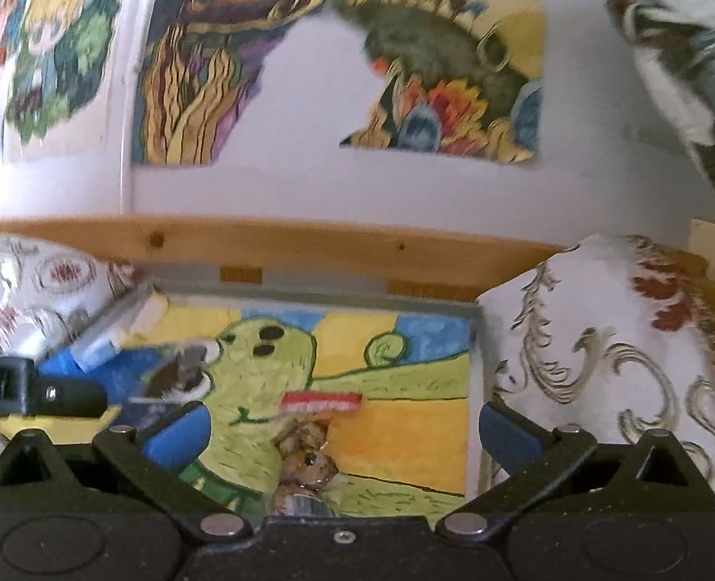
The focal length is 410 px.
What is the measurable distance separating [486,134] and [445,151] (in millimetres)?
56

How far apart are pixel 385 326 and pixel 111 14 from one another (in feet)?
1.962

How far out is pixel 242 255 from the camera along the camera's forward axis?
17.72 inches

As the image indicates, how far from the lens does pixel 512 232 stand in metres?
0.485

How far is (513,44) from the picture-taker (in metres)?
0.420

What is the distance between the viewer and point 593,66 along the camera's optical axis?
1.364ft

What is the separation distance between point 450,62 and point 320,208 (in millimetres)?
241

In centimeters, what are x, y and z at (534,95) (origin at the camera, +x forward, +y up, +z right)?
(43.7, 24.1, 21.8)

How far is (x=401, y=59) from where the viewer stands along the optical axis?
0.441 meters

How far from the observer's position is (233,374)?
13.17 inches

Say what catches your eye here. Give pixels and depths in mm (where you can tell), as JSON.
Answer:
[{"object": "blue packet", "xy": [149, 414]}, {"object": "tray", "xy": [340, 305], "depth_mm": 391}, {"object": "brown snack", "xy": [174, 375], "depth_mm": 322}]

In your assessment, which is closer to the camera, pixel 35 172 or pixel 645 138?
pixel 645 138

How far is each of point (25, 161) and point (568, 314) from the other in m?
0.781

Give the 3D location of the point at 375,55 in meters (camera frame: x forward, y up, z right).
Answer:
(0.443, 0.282, 0.023)

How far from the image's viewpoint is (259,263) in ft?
1.479

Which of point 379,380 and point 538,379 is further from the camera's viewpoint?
point 379,380

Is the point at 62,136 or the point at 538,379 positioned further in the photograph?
the point at 62,136

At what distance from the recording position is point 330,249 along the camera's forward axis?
439mm
